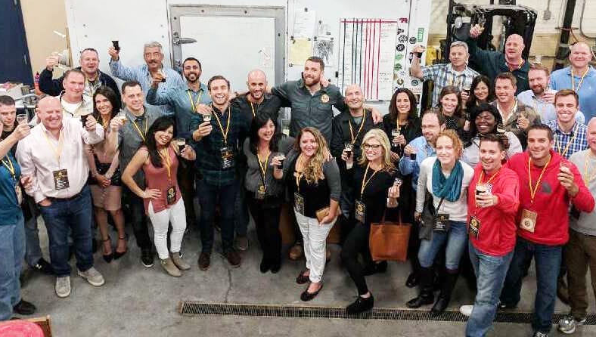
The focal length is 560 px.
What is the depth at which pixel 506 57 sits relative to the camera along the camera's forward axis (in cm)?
522

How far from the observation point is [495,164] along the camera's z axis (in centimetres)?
352

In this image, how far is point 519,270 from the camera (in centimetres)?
398

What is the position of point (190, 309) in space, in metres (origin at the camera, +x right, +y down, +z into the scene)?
(-0.84, 1.11, 4.38)

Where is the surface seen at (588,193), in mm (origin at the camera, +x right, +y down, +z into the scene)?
(1776, 150, 3419)

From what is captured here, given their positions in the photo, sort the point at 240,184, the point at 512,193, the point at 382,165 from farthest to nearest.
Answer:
the point at 240,184, the point at 382,165, the point at 512,193

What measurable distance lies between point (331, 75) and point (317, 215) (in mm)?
1811

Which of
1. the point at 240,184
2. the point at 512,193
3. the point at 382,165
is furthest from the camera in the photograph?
the point at 240,184

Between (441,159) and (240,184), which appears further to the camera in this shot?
(240,184)

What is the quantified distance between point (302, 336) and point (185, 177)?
1875 millimetres

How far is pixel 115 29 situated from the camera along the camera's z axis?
5.34 meters

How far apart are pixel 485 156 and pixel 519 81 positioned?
2140 millimetres

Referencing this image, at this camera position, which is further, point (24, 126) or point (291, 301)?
point (291, 301)

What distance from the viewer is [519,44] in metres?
5.13

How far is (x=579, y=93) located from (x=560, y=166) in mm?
1864

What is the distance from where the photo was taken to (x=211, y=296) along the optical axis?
14.9 feet

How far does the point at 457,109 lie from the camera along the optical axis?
4.44 m

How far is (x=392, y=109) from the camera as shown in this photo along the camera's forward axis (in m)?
4.53

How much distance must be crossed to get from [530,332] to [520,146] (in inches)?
54.3

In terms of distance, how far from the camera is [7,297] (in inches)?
155

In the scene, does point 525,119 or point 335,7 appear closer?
point 525,119

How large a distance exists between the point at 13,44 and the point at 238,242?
4.85 metres

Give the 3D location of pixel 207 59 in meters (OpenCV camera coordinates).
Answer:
(-0.87, -1.06, 5.40)
